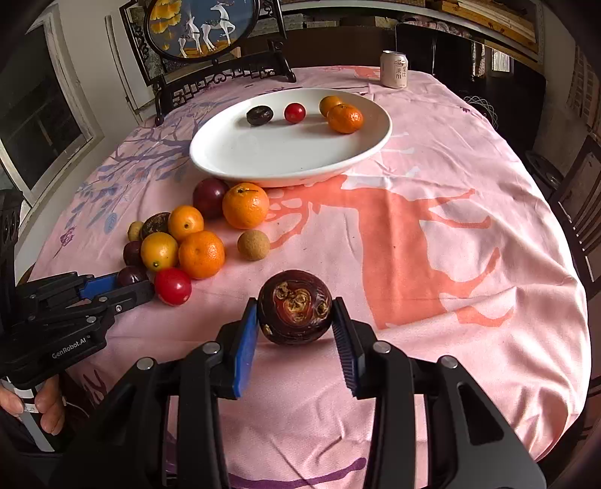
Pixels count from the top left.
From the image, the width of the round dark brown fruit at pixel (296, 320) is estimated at 3.6 cm.
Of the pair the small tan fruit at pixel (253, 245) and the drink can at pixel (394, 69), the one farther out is the drink can.
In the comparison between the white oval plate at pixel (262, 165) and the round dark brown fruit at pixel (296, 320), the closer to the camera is the round dark brown fruit.
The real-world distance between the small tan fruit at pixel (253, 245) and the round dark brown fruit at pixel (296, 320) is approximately 7.9 cm.
